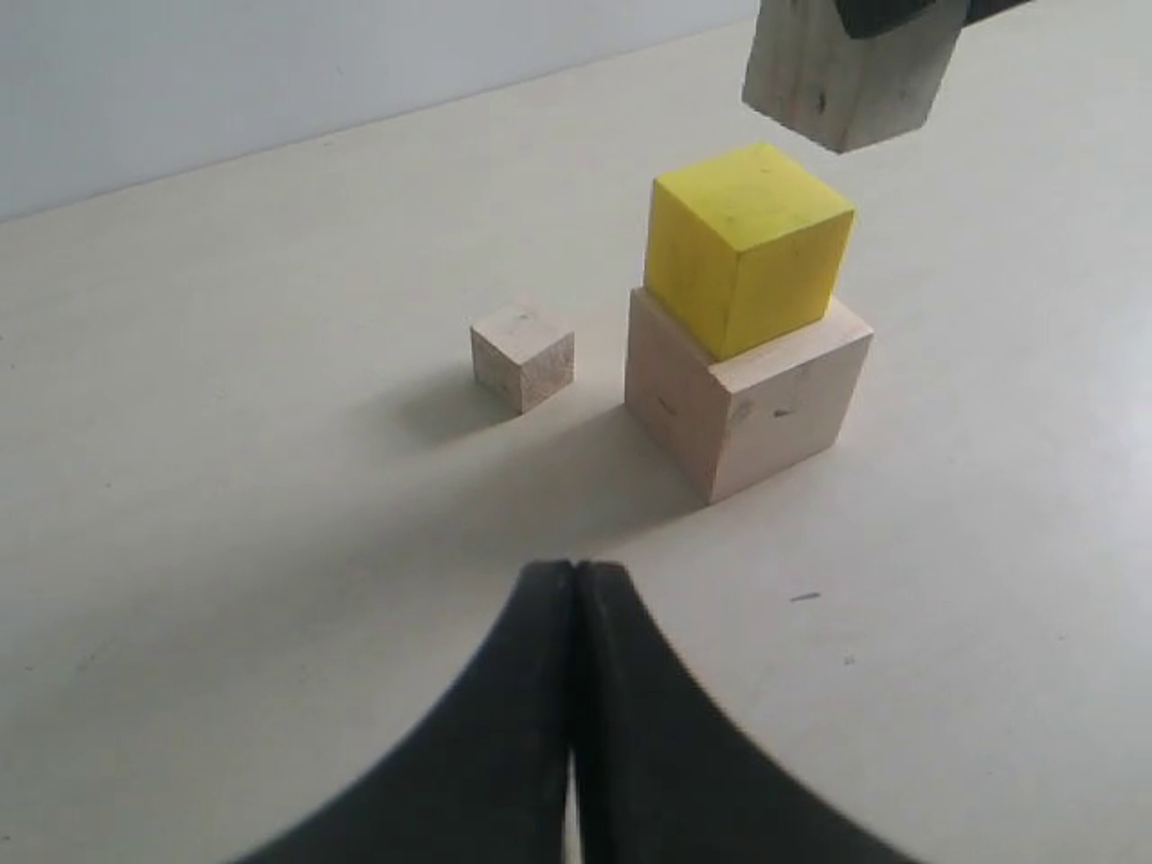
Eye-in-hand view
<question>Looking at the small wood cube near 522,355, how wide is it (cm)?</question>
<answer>5.6 cm</answer>
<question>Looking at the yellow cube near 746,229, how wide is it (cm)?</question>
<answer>9.5 cm</answer>
